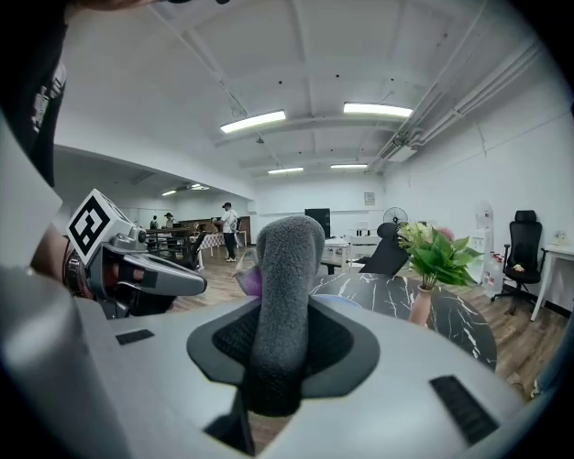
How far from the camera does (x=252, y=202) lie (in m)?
5.873

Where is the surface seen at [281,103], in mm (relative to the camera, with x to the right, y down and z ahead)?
(-125, -2768, 2406)

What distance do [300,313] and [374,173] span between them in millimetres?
6388

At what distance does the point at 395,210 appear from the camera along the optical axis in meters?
3.640

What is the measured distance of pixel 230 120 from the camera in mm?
2588

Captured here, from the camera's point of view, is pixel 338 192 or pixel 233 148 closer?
pixel 233 148

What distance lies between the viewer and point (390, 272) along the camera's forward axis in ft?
2.390

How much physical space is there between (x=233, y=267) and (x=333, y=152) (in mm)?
4711

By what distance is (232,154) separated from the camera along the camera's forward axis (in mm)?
4068

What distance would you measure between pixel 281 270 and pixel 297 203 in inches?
220.21

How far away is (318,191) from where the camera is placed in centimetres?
536.3

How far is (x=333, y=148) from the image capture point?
3.996 metres

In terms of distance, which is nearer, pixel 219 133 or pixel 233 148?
pixel 219 133

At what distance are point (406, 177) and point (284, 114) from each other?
13.015 ft

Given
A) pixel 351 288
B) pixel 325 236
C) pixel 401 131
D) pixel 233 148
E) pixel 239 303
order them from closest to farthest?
pixel 239 303, pixel 351 288, pixel 325 236, pixel 401 131, pixel 233 148

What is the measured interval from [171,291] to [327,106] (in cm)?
380.8

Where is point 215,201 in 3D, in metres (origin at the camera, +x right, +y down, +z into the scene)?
(-2.979, -1.184, 5.360)

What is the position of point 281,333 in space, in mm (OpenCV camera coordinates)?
(-3, 67, 76)

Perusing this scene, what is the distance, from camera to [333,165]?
414.0 cm

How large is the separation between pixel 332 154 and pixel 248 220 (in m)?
4.304

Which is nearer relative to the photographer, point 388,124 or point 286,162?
point 388,124

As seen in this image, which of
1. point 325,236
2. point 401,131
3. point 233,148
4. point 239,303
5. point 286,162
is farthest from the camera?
point 286,162

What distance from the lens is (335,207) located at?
5.292 meters
